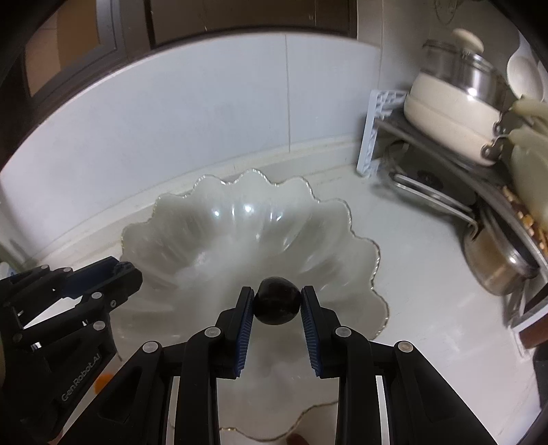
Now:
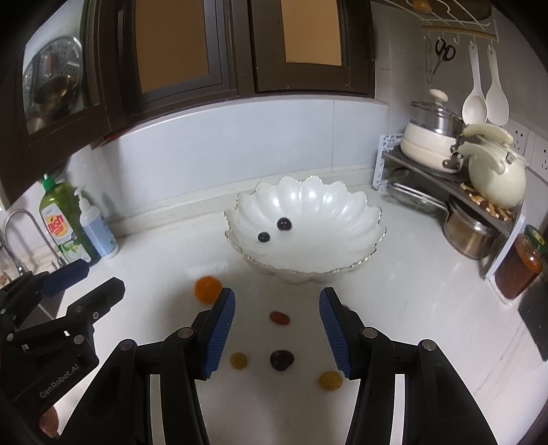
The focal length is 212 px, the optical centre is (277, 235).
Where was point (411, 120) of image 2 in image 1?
[424, 69]
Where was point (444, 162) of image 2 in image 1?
[485, 149]
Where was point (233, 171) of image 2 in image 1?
[129, 179]
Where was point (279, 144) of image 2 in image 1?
[191, 122]
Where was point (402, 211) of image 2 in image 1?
[403, 213]
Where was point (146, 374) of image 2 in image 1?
on the gripper
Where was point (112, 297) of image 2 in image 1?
on the gripper
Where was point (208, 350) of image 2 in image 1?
on the gripper
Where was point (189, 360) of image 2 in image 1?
on the gripper
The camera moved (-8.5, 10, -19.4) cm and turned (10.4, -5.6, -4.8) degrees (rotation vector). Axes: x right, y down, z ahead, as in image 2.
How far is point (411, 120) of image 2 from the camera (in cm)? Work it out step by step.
Same point in image 1: (424, 69)
Lens distortion: too large to triangulate
Estimated depth ≈ 37.3 cm
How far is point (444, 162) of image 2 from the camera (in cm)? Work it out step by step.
Same point in image 1: (485, 149)
Lens distortion: too large to triangulate
Estimated depth ≈ 32.9 cm
